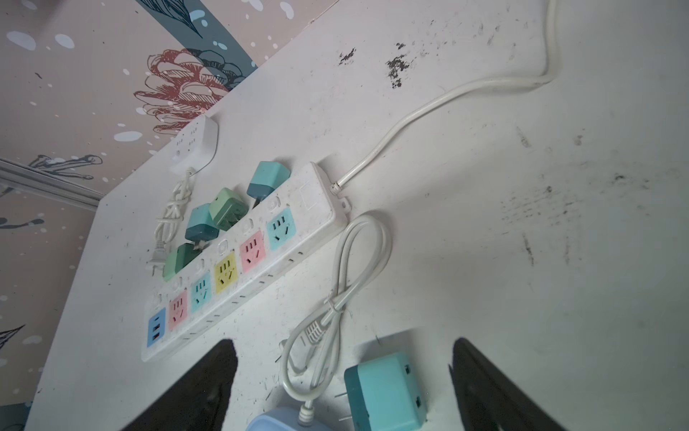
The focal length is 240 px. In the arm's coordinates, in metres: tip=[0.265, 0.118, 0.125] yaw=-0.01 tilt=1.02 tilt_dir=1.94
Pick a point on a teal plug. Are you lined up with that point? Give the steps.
Teal plug: at (384, 394)
Going straight down, the gripper lands at: (419, 341)
Offset right in the picture ~ -0.021 m
Offset up in the picture ~ -0.028 m
Picture right, in the arm's axes = (cos(yaw), sin(yaw)) = (cos(-0.01), sin(-0.01)) = (1.000, -0.010)
Picture up, in the arm's axes = (-sin(yaw), cos(yaw)) = (0.010, 1.000)
Move = offset right * picture right + offset up * picture up = -0.021 * (1.000, -0.010) + (-0.028) * (0.010, 1.000) = (-0.021, -0.028) m
Goal = tip + move = (0.265, 0.118) + (-0.021, -0.028) = (0.244, 0.090) m
Distance to move = sqrt((-0.021)**2 + (-0.028)**2) = 0.035 m
Lined up (within 0.02 m)? 0.035 >= 0.02, so no
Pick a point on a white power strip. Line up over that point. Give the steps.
White power strip: at (300, 216)
Going straight down, the gripper lands at: (419, 341)
Offset right in the picture ~ -0.094 m
Offset up in the picture ~ 0.105 m
Picture right, in the arm's axes = (cos(yaw), sin(yaw)) = (cos(-0.01), sin(-0.01)) = (1.000, -0.010)
Picture up, in the arm's axes = (-sin(yaw), cos(yaw)) = (0.010, 1.000)
Move = offset right * picture right + offset up * picture up = -0.094 * (1.000, -0.010) + 0.105 * (0.010, 1.000) = (-0.093, 0.106) m
Goal = tip + move = (0.265, 0.118) + (-0.093, 0.106) = (0.172, 0.224) m
Distance to move = sqrt((-0.093)**2 + 0.106**2) = 0.141 m
Lined up before the move (within 0.02 m)? 0.141 >= 0.02, so no
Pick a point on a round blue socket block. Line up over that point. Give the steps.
Round blue socket block: at (202, 228)
Going straight down, the gripper lands at: (419, 341)
Offset right in the picture ~ -0.270 m
Offset up in the picture ~ 0.130 m
Picture right, in the arm's axes = (cos(yaw), sin(yaw)) = (cos(-0.01), sin(-0.01)) = (1.000, -0.010)
Picture up, in the arm's axes = (-sin(yaw), cos(yaw)) = (0.010, 1.000)
Move = offset right * picture right + offset up * picture up = -0.270 * (1.000, -0.010) + 0.130 * (0.010, 1.000) = (-0.269, 0.133) m
Goal = tip + move = (0.265, 0.118) + (-0.269, 0.133) = (-0.004, 0.251) m
Distance to move = sqrt((-0.269)**2 + 0.133**2) = 0.300 m
Lined up before the move (within 0.02 m)? 0.300 >= 0.02, so no
